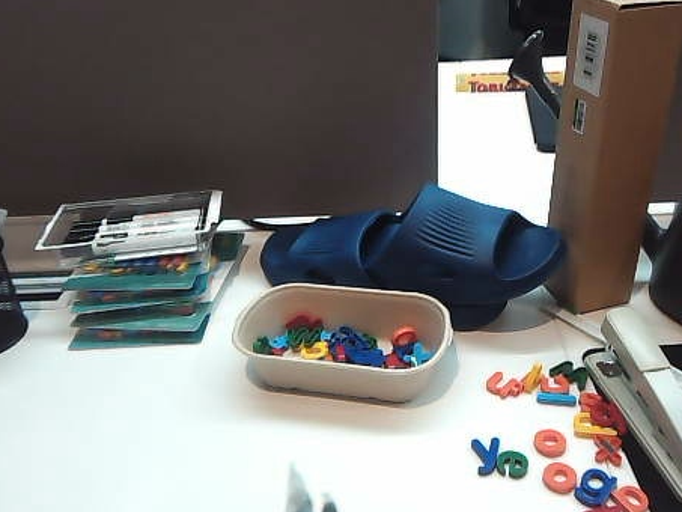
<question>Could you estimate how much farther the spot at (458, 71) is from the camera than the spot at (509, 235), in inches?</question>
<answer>27.0</answer>
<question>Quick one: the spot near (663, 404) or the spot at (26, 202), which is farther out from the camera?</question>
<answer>spot at (26, 202)</answer>
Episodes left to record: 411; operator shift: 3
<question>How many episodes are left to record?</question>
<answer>There are 411 episodes left to record.</answer>
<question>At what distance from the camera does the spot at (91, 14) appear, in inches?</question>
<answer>28.4</answer>
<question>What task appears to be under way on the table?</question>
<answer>Colourful plastic letters appear to be being sorted or moved between the table and a container.</answer>
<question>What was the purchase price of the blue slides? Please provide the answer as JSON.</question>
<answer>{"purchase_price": null, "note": "The price cannot be determined from the photo."}</answer>
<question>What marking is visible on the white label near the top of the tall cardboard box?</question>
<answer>A black barcode</answer>
